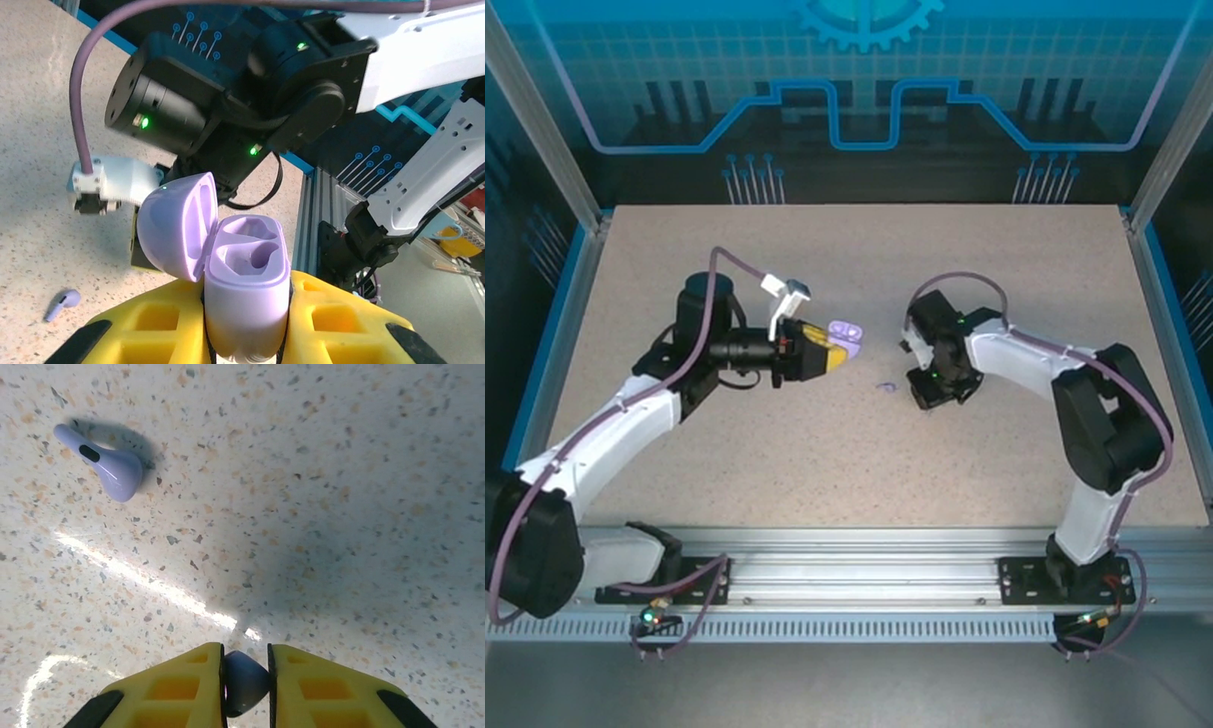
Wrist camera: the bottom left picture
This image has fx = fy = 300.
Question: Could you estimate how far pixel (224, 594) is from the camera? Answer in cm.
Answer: 11.1 centimetres

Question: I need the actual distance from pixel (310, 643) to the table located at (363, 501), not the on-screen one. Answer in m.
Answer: 0.056 metres

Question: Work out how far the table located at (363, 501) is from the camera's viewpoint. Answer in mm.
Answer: 97 millimetres

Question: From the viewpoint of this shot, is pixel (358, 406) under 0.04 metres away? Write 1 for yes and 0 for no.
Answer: 0

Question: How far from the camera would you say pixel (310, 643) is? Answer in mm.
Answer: 114 millimetres

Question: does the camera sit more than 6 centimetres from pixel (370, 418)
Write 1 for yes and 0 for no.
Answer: 1

